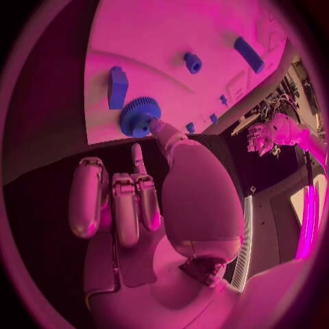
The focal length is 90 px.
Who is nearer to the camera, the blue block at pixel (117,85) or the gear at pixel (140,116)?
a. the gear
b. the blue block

b

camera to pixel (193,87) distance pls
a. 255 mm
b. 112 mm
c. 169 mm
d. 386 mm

b

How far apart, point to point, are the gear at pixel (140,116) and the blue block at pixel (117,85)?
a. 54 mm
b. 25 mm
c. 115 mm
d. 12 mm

a

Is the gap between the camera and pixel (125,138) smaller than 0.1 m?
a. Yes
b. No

b

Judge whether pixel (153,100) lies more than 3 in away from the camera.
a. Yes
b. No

a

